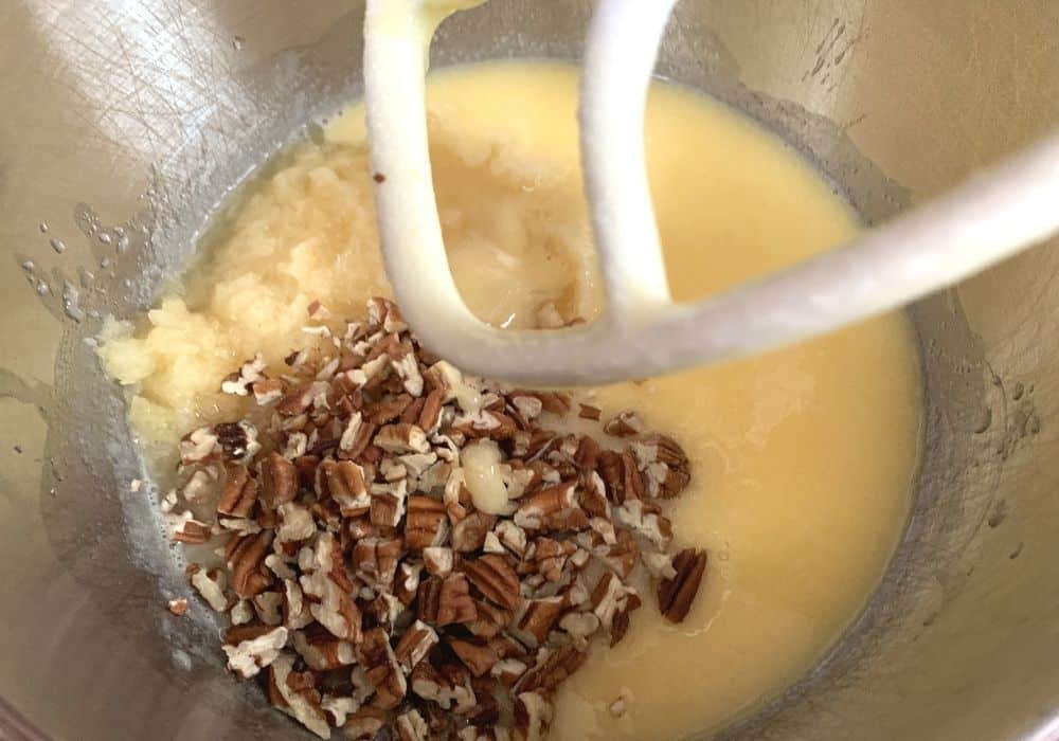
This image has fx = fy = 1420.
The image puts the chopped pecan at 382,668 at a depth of 26.5 cm.
